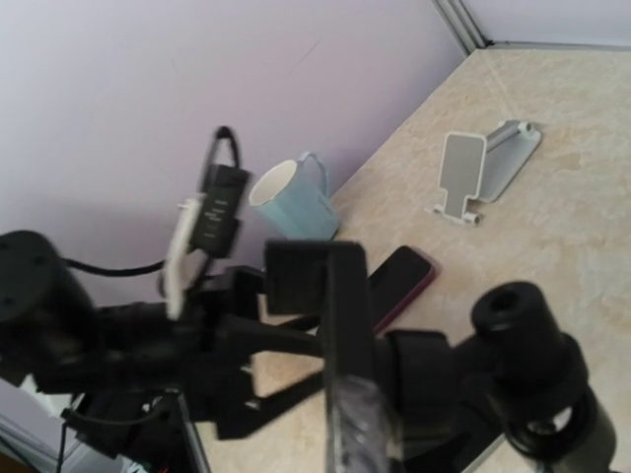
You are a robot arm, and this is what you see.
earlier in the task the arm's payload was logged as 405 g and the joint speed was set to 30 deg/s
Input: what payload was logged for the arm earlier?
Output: 405 g
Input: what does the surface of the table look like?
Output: it's beige with a mottled, stone-like pattern.
Input: does the camera sit more than 18 cm from the spot at pixel (x=357, y=425)
Write 1 for yes and 0 for no.
Output: 0
Input: distance camera the spot at pixel (x=180, y=349)
I need it in cm.
Output: about 26.8 cm
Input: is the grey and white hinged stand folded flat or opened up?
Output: it's opened up, with its panels at an angle to each other.
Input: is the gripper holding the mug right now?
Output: no, it isn't
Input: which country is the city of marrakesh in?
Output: marrakesh is in morocco.
